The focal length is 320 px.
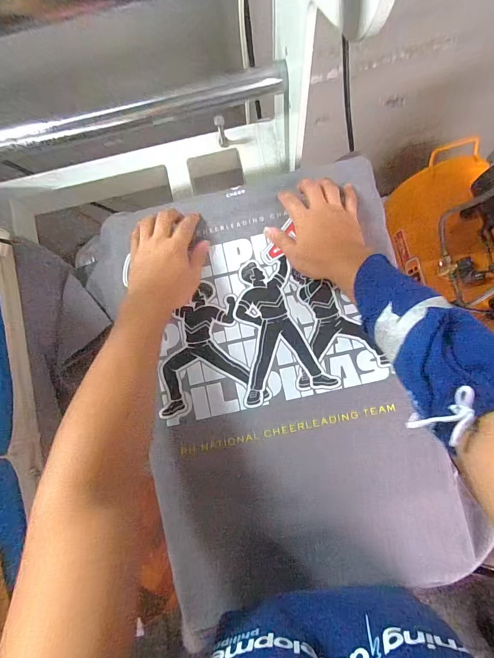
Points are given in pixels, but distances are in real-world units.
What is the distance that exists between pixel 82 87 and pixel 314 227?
57.1 centimetres

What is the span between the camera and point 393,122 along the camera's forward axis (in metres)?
0.85

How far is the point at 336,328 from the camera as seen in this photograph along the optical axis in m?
0.44

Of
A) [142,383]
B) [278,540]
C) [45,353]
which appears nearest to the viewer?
[142,383]

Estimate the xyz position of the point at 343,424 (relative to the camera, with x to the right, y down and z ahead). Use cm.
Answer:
(13.1, 13.1, 41.1)

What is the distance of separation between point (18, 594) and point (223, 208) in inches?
18.61

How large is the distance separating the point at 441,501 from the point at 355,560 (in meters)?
0.14

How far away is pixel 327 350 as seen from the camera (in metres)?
0.43

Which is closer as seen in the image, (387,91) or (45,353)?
(45,353)

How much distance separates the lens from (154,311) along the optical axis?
386mm

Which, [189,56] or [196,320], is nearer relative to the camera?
[196,320]

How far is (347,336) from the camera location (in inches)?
17.09

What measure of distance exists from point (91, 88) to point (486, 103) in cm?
98.8

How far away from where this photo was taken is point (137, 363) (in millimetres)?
349

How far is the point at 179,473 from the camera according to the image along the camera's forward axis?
41.9cm

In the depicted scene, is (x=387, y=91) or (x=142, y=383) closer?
(x=142, y=383)

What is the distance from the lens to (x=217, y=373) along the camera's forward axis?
446 millimetres

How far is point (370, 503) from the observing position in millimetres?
391

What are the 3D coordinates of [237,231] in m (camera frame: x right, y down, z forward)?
(-0.011, -0.135, 0.483)

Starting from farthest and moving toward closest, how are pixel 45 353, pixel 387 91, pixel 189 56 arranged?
pixel 387 91 → pixel 189 56 → pixel 45 353

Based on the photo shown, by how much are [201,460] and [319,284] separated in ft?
0.95

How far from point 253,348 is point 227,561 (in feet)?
0.94

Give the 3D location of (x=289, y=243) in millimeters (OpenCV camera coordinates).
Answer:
(57, -107, 430)
